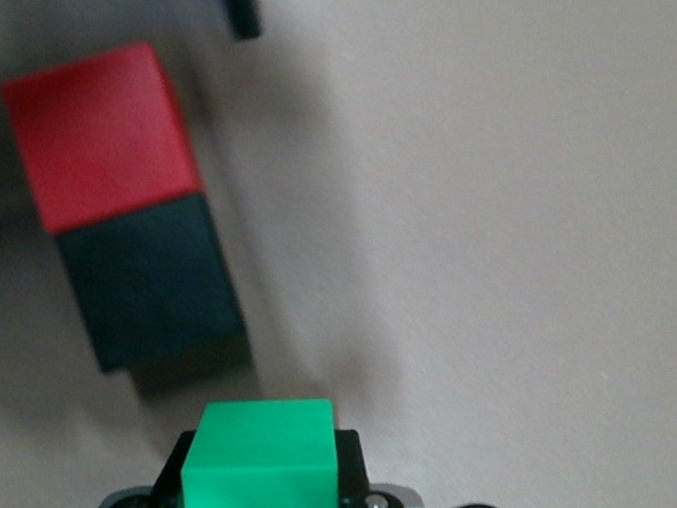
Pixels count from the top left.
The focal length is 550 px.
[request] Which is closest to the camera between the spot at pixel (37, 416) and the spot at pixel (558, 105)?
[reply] The spot at pixel (37, 416) is closer to the camera.
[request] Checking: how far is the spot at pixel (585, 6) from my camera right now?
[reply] About 0.178 metres.
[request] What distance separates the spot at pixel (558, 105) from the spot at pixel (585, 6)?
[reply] It's about 0.033 metres.
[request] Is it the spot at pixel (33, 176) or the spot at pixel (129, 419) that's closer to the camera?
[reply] I'd say the spot at pixel (33, 176).
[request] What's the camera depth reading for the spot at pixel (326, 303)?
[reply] 0.163 metres, roughly.
